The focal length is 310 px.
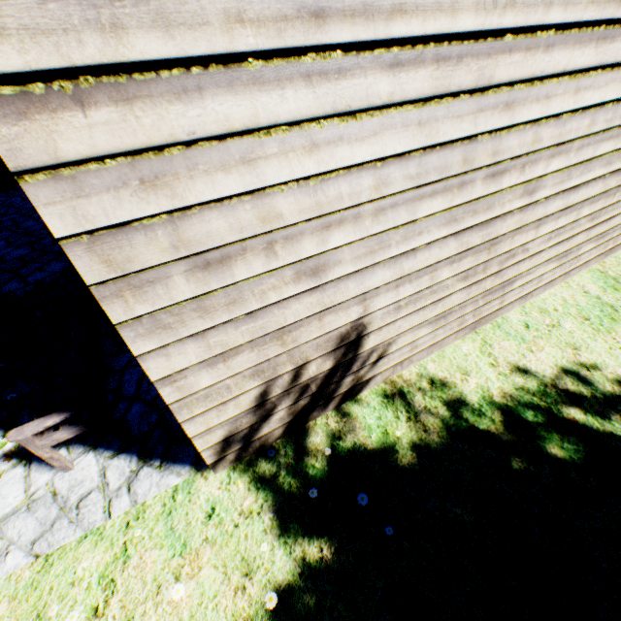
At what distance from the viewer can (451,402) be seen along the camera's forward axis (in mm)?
3143

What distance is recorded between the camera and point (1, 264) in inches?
215

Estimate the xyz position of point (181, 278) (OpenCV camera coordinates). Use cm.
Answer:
(-62, -15, 149)

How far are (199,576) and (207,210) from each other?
2528 millimetres

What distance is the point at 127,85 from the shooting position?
1.00m

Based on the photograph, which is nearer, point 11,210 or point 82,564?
point 82,564

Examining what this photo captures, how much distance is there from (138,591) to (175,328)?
2.02 metres

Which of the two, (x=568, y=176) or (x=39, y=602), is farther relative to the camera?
(x=568, y=176)

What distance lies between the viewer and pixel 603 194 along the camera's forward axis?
3.35 metres

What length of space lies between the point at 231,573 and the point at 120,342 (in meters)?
2.94

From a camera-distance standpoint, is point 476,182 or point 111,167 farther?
point 476,182

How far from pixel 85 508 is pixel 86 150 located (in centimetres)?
289

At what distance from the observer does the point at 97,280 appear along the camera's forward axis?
131cm

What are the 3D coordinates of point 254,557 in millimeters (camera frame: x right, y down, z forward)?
(-412, 1825, 2295)

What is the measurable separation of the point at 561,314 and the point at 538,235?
1.47 metres

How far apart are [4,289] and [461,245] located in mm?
6515

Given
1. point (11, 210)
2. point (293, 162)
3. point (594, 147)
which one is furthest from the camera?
point (11, 210)

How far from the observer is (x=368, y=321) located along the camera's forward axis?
8.25 ft

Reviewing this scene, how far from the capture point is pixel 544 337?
3711mm

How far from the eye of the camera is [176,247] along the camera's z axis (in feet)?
4.56

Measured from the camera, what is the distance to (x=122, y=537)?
2424 mm

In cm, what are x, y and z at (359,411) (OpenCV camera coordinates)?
(49, 102, 311)

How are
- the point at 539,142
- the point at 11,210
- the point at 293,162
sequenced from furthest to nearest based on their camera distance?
the point at 11,210, the point at 539,142, the point at 293,162
